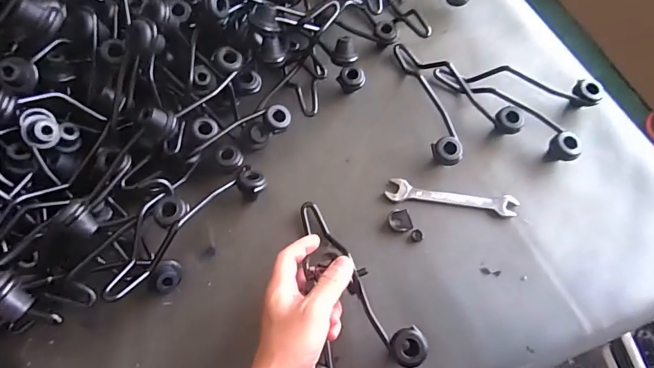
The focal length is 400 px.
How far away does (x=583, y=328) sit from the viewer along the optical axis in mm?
391

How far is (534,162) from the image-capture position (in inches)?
18.65

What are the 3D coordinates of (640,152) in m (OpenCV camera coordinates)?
(0.378, -0.038, 0.480)

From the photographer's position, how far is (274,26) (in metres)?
0.45

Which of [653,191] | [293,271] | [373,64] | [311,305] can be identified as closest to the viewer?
[311,305]

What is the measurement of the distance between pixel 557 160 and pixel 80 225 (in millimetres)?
505

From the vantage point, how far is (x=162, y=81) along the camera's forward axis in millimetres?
465

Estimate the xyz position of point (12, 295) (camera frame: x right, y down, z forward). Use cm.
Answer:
(-23.0, 8.2, 29.1)

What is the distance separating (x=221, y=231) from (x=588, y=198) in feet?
1.39

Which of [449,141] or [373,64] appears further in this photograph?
[373,64]

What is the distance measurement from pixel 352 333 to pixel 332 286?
0.09 meters

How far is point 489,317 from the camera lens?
404mm

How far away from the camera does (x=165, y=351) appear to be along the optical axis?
403 mm

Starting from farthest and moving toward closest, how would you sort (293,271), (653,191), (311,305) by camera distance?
(653,191) > (293,271) > (311,305)

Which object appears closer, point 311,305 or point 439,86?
point 311,305

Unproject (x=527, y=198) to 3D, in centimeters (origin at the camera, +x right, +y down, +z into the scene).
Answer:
(23.0, 1.7, 45.5)

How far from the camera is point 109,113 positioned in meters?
0.43

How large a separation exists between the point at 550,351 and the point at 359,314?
186mm

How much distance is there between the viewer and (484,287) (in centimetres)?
41.8

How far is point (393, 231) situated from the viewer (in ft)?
1.47

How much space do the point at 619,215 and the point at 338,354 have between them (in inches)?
13.72

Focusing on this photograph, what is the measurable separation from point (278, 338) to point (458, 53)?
0.45m

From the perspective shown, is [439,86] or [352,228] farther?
[439,86]
